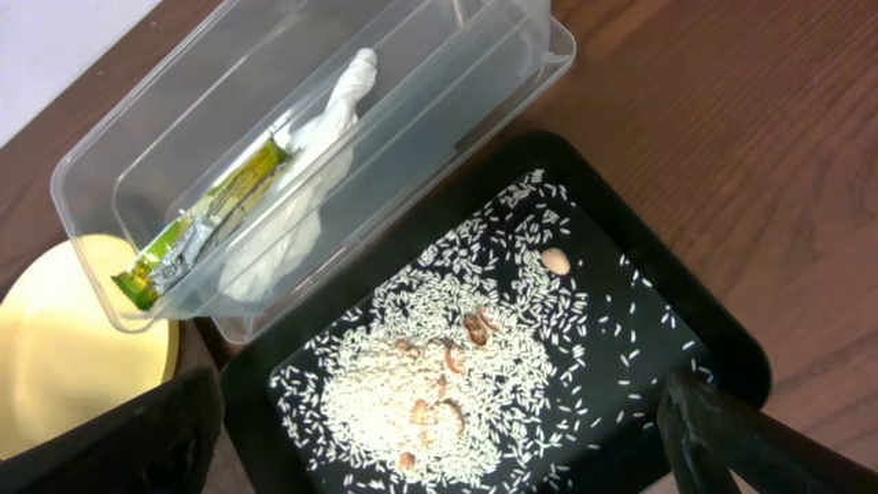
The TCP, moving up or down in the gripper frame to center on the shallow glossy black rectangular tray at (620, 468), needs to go 5.6 inches down.
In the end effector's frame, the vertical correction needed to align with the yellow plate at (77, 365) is 6.5 inches down.
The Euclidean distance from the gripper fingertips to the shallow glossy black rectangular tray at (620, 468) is 8.0 inches.
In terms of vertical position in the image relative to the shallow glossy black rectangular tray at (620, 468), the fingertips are further up.
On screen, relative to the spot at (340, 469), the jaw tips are higher.
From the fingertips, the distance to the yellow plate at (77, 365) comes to 15.6 inches.
